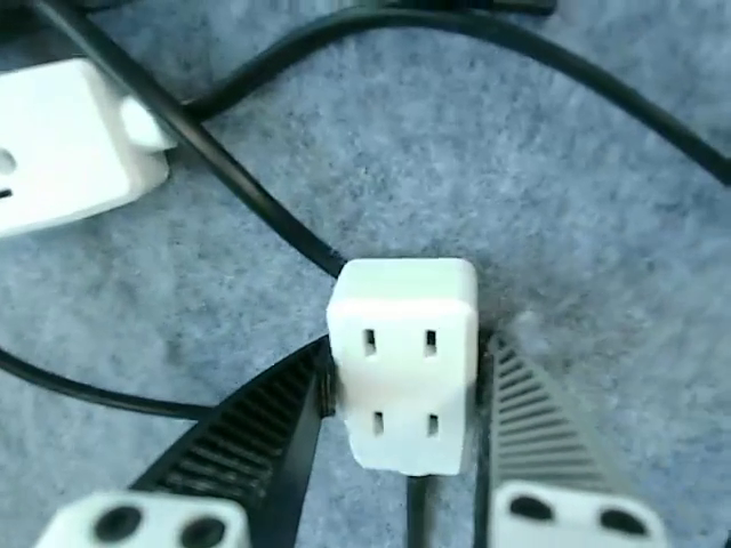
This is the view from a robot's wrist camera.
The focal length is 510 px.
The depth of pixel (619, 140) is 0.101 m.
Pixel (473, 241) lies at roughly 0.117 m from the camera.
Comparing how far pixel (316, 321) and pixel (690, 301) are from the camera, the farther is pixel (316, 321).
Relative to the camera, pixel (165, 348) sits at a depth of 0.148 m.
From where the picture was taken, pixel (725, 508) is about 0.130 m away.
The depth of pixel (398, 144) is 0.111 m.
